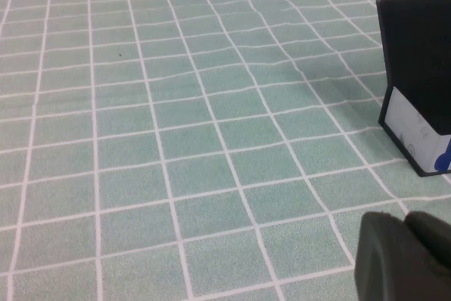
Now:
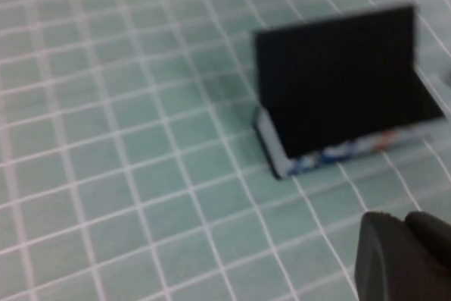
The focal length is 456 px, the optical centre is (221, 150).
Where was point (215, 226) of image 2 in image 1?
[340, 213]
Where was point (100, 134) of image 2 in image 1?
[198, 121]
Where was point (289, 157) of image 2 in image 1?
[440, 133]
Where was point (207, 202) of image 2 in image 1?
[328, 190]
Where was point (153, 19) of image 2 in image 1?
[259, 40]
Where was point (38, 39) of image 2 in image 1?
[142, 50]
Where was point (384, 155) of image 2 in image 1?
out of view
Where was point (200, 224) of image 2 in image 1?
[321, 210]
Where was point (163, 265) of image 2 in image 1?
[272, 251]
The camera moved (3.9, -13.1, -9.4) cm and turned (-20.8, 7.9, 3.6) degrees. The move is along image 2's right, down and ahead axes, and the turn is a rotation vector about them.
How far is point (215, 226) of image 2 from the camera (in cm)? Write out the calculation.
Match in image 1: (340, 213)
Lens distortion: small
Corrected for the turn = (340, 213) rotated by (20.8, -7.9, -3.6) degrees = (274, 40)
Disparity in y = 40 - 226 = -186 px
Pixels from centre = 40 - 150 = -110 px
Depth = (focal length · move down - pixels from centre · move ahead) / disparity = (456 · (-13.1) - (-110) · (-9.4)) / (-186) = (-5973.6 - 1034) / (-186) = -7007.6 / (-186) = 37.7 cm
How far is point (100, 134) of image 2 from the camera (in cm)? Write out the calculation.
Match in image 1: (198, 121)
Lens distortion: small
Corrected for the turn = (198, 121) rotated by (20.8, -7.9, -3.6) degrees = (120, -56)
Disparity in y = -56 - 134 = -190 px
Pixels from centre = -56 - 150 = -206 px
Depth = (focal length · move down - pixels from centre · move ahead) / disparity = (456 · (-13.1) - (-206) · (-9.4)) / (-190) = (-5973.6 - 1936.4) / (-190) = -7910 / (-190) = 41.6 cm
